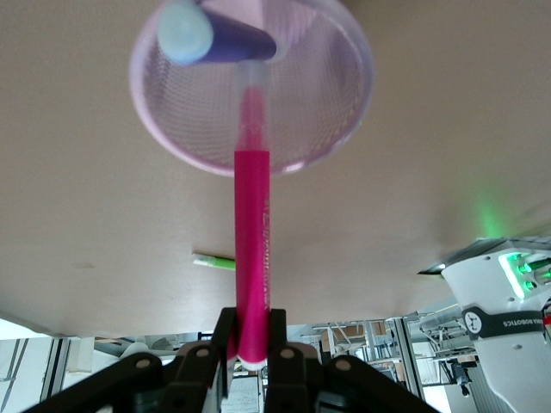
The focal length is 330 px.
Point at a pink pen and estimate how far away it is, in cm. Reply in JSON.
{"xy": [251, 154], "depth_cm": 13.8}
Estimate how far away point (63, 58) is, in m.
0.207
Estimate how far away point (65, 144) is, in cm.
27.6
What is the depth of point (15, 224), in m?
0.387
